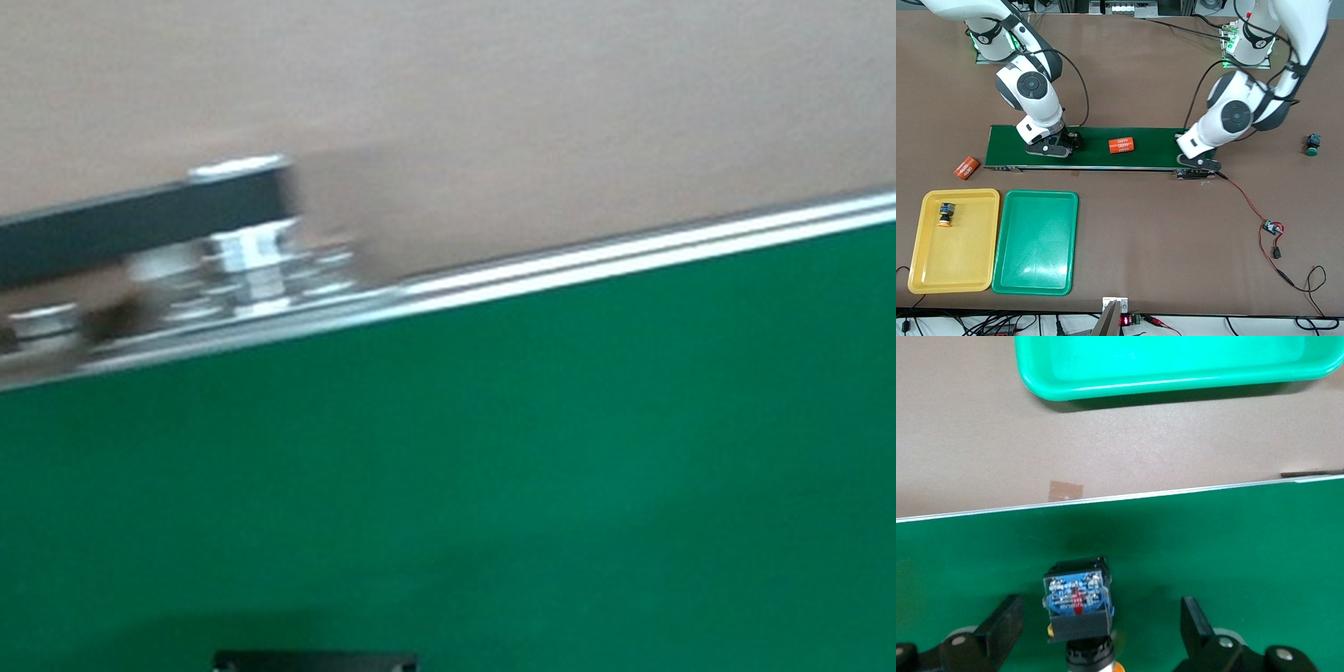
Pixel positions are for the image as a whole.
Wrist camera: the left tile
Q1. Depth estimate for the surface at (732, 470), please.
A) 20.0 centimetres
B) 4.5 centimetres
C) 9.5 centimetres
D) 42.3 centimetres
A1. A

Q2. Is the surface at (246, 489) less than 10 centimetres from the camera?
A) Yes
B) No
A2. B

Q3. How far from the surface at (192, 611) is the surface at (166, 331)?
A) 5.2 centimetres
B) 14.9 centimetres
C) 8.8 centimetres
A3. A

